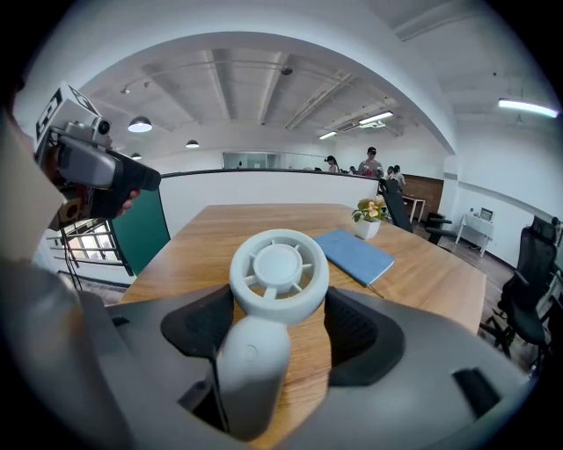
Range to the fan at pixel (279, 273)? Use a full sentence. The fan at pixel (279, 273) has a depth from the camera of 8.1cm.
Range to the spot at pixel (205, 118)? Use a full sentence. The spot at pixel (205, 118) has a depth from the camera of 425.9cm.
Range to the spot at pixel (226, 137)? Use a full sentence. The spot at pixel (226, 137) has a depth from the camera of 488.2cm.
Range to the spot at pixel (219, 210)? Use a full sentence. The spot at pixel (219, 210) has a depth from the camera of 70.8cm.
